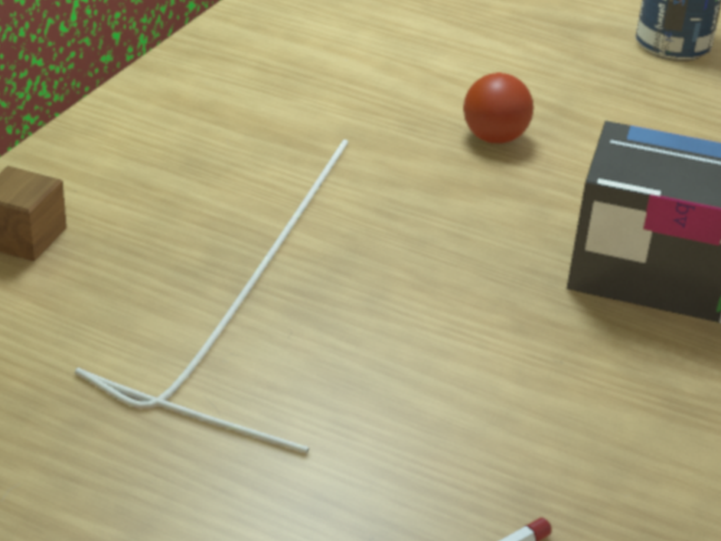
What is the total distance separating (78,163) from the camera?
819mm

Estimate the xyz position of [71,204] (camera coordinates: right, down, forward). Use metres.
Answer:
(-0.161, -0.037, 0.786)

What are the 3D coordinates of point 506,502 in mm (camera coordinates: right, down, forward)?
(64, 102, 619)

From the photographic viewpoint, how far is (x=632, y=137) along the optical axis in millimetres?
741

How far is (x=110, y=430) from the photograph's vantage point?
64.3 centimetres

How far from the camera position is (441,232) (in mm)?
782

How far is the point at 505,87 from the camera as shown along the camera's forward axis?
83.5 cm

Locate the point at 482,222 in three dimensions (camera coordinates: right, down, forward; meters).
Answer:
(0.068, -0.027, 0.792)

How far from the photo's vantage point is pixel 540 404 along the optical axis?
0.672 metres

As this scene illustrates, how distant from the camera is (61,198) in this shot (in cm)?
75.0

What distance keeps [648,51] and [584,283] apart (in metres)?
0.284

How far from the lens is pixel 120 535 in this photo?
59.2 cm

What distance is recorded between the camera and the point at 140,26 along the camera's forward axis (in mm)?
1230
